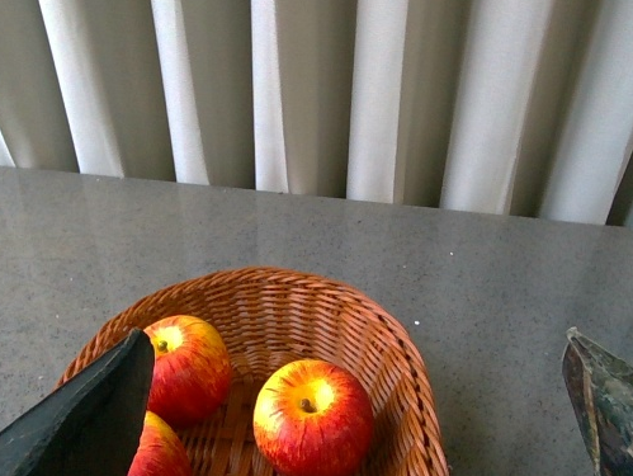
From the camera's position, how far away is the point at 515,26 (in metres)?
0.54

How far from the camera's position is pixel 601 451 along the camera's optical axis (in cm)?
8.6

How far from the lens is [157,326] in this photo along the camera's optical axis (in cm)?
34.5

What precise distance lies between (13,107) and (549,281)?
0.74m

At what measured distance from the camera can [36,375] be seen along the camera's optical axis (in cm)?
41.2

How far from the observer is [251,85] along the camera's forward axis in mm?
679

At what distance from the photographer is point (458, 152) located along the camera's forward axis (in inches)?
25.36

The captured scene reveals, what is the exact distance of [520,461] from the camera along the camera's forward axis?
1.169 ft

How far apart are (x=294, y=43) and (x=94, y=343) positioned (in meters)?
0.40

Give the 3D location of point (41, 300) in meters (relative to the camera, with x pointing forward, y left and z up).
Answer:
(0.499, 0.276, -0.062)

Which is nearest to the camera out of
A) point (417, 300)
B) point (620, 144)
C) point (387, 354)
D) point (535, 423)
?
point (387, 354)

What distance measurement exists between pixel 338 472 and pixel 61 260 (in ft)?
1.39

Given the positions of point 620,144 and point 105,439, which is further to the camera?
point 620,144

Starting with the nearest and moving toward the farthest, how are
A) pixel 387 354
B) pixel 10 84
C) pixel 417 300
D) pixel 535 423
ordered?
pixel 387 354
pixel 535 423
pixel 417 300
pixel 10 84

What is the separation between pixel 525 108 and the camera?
58.5cm

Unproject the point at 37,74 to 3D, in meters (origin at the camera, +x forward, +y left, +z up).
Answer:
(0.700, 0.392, 0.230)

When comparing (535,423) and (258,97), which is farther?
(258,97)

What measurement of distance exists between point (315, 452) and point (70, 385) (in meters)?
0.22

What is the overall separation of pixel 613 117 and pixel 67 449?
0.65 metres

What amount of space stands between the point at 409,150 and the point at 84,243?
0.42 m

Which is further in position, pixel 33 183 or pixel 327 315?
pixel 33 183

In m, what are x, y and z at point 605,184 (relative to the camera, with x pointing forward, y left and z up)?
(0.623, -0.355, 0.065)

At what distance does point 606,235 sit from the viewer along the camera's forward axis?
63.2 centimetres
